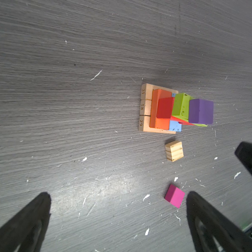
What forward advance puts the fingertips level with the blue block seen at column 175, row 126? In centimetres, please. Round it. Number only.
15
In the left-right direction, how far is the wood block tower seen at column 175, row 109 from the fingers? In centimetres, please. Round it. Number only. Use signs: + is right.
8
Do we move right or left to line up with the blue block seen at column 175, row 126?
right
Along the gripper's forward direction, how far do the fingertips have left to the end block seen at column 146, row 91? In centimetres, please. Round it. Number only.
17
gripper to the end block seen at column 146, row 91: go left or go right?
right
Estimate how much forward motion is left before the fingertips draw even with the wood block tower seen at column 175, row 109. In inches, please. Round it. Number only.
5
